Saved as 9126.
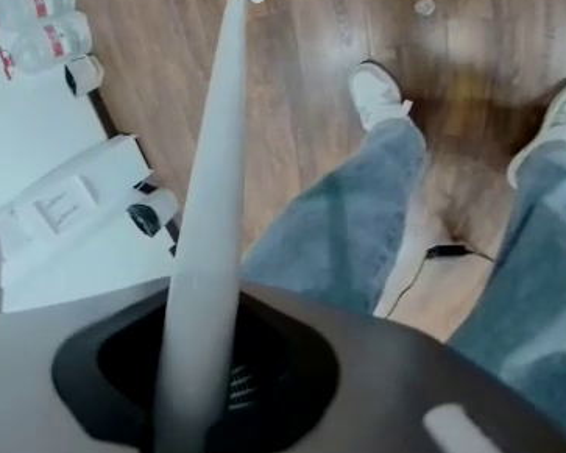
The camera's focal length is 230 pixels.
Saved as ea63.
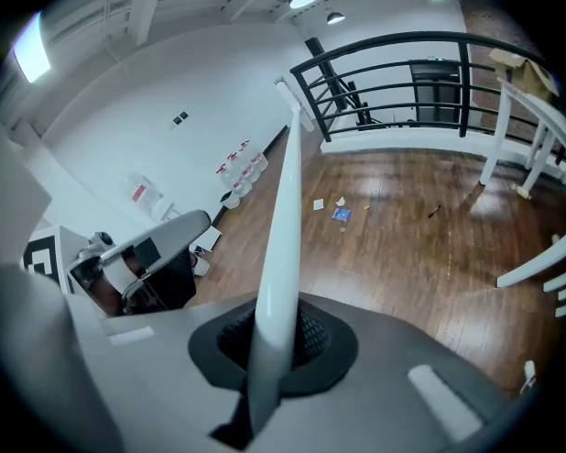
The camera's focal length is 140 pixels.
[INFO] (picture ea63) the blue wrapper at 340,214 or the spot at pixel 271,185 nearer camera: blue wrapper at 340,214
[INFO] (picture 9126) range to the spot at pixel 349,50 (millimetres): 453
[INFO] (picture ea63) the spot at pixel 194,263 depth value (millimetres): 1340
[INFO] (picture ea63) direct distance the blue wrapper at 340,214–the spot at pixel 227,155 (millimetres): 1791
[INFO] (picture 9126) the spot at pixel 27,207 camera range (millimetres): 752
